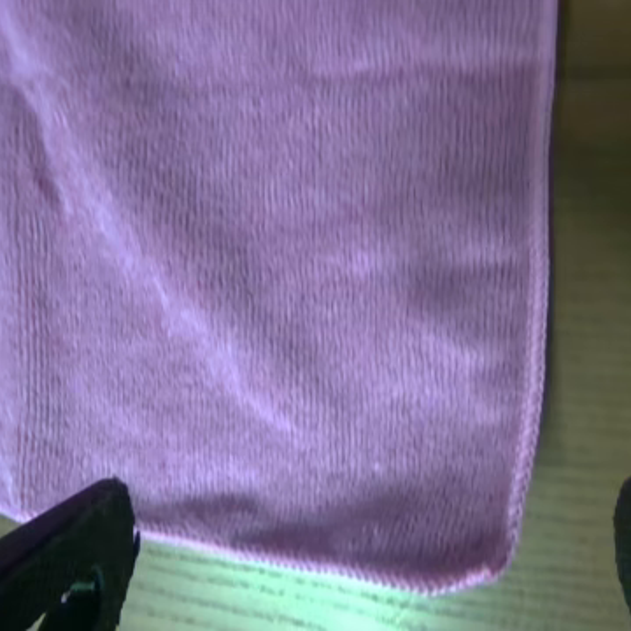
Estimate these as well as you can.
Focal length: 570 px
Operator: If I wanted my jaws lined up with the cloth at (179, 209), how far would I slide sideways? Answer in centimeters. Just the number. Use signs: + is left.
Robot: +5.6
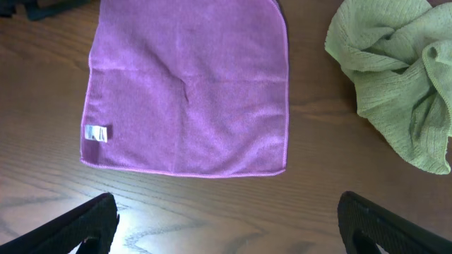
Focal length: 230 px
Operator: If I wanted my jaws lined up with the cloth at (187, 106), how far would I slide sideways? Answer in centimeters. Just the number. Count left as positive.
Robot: +5.5
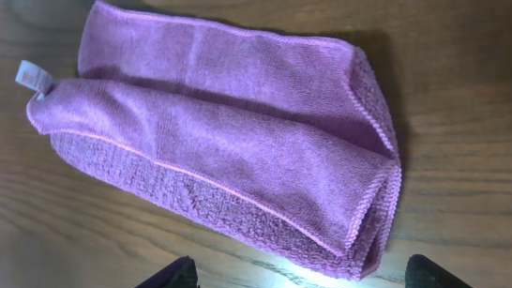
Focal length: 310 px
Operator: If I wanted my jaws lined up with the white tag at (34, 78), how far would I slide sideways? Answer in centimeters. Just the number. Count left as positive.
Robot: +21.6
